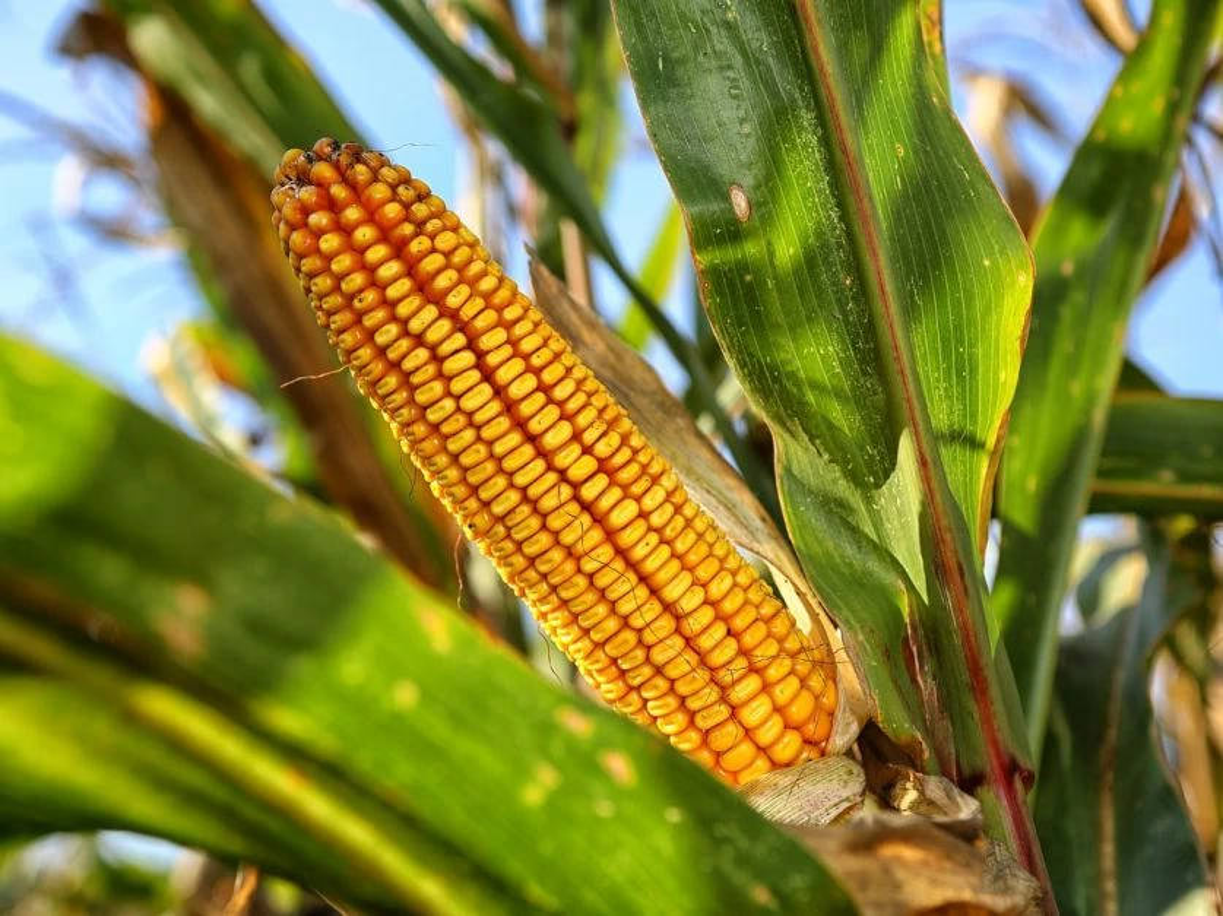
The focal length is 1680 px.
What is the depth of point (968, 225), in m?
0.41
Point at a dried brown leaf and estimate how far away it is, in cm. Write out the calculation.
Position in the image: (808, 792)
Endpoints: (745, 801), (865, 785)
Size in pixels = sqrt((865 - 745)^2 + (801 - 785)^2) = 121 px
True size: about 2.7 cm
Distance = focal length * true size / size in pixels = 1680 * 2.7 / 121 = 37.5 cm
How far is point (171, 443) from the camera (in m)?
0.27
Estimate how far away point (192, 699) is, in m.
0.28
